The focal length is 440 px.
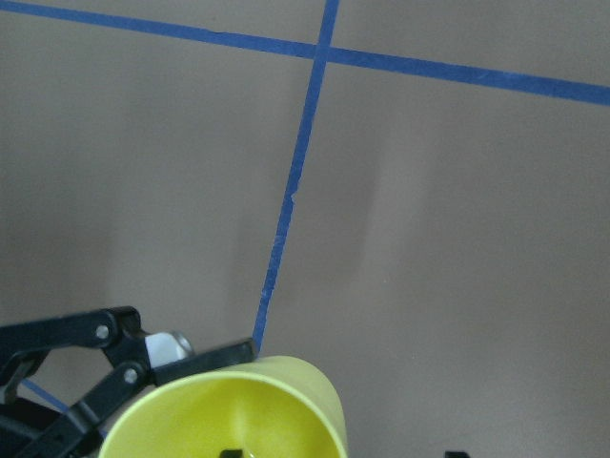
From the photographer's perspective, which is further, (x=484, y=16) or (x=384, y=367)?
(x=384, y=367)

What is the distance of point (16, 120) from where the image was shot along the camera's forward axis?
452 millimetres

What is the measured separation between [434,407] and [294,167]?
196mm

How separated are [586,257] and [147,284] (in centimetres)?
34.4

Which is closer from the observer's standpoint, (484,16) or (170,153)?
(484,16)

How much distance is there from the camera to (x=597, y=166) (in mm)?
249

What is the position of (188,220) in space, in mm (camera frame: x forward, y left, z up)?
(376, 100, 6)

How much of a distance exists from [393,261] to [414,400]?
9.9 cm

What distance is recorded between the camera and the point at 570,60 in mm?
249

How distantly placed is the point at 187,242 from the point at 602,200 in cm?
30.1

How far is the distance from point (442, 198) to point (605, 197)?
3.52 inches

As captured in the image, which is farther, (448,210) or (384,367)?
(384,367)

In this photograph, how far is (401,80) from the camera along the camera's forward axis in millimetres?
288

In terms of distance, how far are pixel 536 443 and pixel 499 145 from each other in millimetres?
190

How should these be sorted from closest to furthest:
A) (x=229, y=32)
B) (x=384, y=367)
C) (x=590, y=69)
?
(x=590, y=69), (x=384, y=367), (x=229, y=32)

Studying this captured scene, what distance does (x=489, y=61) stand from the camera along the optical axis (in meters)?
0.27

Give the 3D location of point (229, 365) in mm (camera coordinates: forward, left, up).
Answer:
(145, 25, -46)

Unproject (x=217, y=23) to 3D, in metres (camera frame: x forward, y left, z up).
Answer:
(0.341, 0.068, 0.158)

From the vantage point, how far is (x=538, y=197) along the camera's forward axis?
26.3 cm

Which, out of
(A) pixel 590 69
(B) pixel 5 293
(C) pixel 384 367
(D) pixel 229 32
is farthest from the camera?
(B) pixel 5 293

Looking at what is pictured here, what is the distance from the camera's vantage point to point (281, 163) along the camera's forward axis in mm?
331

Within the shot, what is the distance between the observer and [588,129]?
0.815ft

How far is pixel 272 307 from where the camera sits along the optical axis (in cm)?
35.0
